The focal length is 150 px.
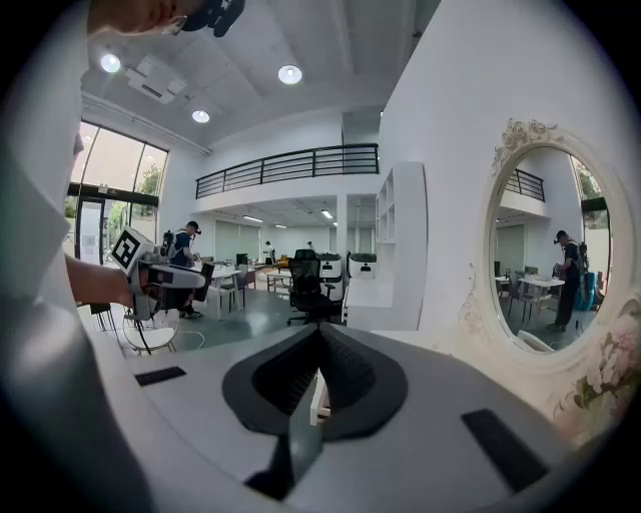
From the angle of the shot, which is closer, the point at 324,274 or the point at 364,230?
the point at 324,274

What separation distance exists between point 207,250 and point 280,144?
5116mm

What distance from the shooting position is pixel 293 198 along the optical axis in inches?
150.93

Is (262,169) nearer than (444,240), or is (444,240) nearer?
(444,240)

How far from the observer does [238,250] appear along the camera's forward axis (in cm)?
656.6

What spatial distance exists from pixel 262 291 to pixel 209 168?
16.769 feet

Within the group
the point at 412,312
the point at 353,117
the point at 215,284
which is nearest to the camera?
the point at 412,312

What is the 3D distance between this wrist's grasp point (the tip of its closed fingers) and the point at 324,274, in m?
2.592

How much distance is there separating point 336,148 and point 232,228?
5.597 metres

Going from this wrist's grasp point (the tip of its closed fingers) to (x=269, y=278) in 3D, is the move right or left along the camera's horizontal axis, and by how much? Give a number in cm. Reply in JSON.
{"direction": "left", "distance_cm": 148.9}

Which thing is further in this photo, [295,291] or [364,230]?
[364,230]

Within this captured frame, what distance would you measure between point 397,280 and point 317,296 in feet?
4.898

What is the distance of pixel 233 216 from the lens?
603.6 cm

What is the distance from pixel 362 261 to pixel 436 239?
66.20 inches

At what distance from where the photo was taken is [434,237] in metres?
0.913

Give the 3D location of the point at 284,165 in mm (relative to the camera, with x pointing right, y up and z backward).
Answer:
(-1051, 2491, -3948)

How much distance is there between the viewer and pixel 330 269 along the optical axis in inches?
105.75

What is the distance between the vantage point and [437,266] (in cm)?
86.0

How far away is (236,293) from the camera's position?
264.2 centimetres

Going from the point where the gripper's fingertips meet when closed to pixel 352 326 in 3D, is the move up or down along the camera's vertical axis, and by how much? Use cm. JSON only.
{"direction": "down", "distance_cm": 56.4}

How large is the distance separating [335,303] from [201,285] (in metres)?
2.473

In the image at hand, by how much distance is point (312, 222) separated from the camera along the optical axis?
19.729ft

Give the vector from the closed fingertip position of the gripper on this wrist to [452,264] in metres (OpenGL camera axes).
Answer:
(0.719, -0.008, -0.574)

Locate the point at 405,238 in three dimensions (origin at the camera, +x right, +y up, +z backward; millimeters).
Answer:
(628, 105, -1061)

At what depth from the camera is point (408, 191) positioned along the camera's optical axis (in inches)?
40.79

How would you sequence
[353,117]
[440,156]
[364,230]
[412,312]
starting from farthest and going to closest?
1. [364,230]
2. [353,117]
3. [412,312]
4. [440,156]

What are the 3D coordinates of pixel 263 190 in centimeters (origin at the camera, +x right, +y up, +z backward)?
(-164.2, 176.2, -399.9)
